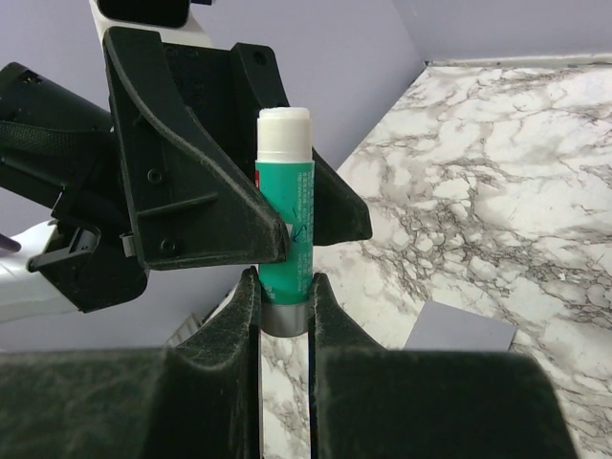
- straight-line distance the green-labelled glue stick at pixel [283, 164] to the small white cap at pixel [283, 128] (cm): 1
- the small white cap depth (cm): 11
